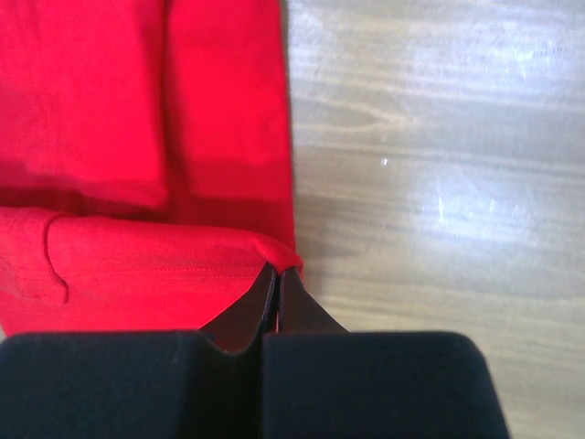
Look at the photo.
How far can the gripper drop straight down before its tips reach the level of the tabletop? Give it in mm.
53 mm.
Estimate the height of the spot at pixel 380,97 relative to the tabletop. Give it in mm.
0 mm.
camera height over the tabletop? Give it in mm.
177 mm.
